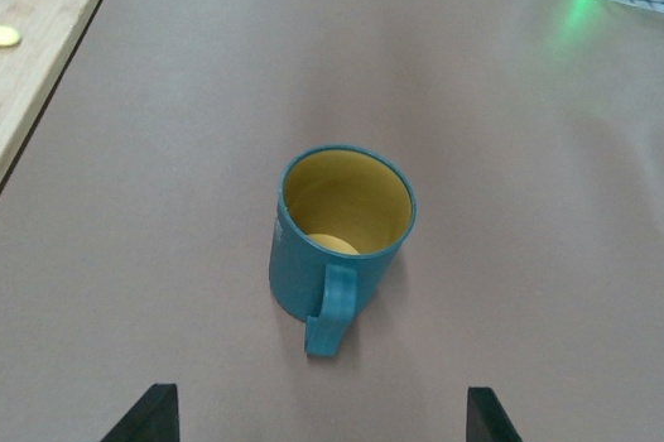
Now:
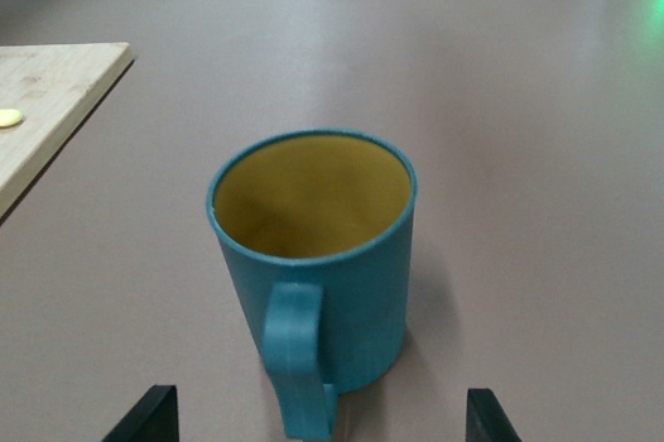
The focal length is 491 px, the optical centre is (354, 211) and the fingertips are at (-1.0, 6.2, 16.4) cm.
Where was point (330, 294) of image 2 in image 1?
[357, 272]
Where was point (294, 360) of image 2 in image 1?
[341, 314]
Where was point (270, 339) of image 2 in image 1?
[329, 299]
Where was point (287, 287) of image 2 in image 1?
[336, 268]
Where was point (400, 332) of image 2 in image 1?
[374, 289]
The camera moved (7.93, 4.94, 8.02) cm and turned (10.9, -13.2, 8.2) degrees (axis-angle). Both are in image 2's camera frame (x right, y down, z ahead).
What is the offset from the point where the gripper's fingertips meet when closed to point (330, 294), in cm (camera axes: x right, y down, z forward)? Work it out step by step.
Same point in image 1: (357, 272)
Lens distortion: small
Corrected for the turn = (357, 272) rotated by (-10.9, 13.2, -8.2) degrees = (492, 364)
Disparity in x = 492 - 330 = 162 px
Pixels from centre = 492 - 354 = 138 px
Depth = (focal length × move right - pixels from centre × move ahead) / disparity = (491 × 7.93 - 138 × 8.02) / 162 = (3893.63 - 1106.76) / 162 = 2786.87 / 162 = 17.2 cm
Right of the camera = (x - centre x) × depth / focal length = (330 - 354) × 17.2 / 491 = -0.8 cm
Down from the camera = (y - centre y) × depth / focal length = (294 - 211) × 17.2 / 491 = 2.9 cm
From the fingertips = (right, down, depth) - fingertips = (-0.8, 2.9, 17.2) - (-1.0, 6.2, 16.4) = (0.2, -3.3, 0.8) cm
Between the fingers? no
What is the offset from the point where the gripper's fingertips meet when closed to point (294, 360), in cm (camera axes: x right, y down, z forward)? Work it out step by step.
Same point in image 1: (341, 314)
Lens distortion: small
Corrected for the turn = (341, 314) rotated by (-10.9, 13.2, -8.2) degrees = (482, 413)
Disparity in x = 482 - 294 = 188 px
Pixels from centre = 482 - 354 = 128 px
Depth = (focal length × move right - pixels from centre × move ahead) / disparity = (491 × 7.93 - 128 × 8.02) / 188 = (3893.63 - 1026.56) / 188 = 2867.07 / 188 = 15.3 cm
Right of the camera = (x - centre x) × depth / focal length = (294 - 354) × 15.3 / 491 = -1.9 cm
Down from the camera = (y - centre y) × depth / focal length = (360 - 211) × 15.3 / 491 = 4.6 cm
From the fingertips = (right, down, depth) - fingertips = (-1.9, 4.6, 15.3) - (-1.0, 6.2, 16.4) = (-0.9, -1.6, -1.1) cm
Between the fingers? maybe
